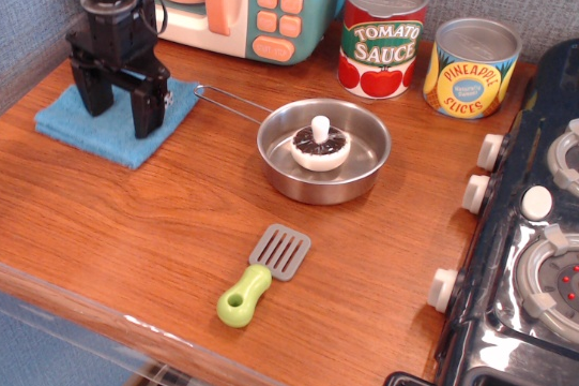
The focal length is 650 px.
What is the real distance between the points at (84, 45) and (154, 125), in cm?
8.4
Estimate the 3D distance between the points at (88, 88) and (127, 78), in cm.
4.3
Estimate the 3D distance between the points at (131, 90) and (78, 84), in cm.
6.1
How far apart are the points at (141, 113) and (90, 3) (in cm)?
8.7
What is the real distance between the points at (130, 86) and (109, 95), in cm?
5.6
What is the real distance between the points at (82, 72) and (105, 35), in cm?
4.9
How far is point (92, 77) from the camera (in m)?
0.53
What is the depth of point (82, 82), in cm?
52.8
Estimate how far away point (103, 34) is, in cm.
48.8
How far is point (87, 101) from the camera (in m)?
0.54
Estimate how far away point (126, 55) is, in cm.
49.8
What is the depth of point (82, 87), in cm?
53.2
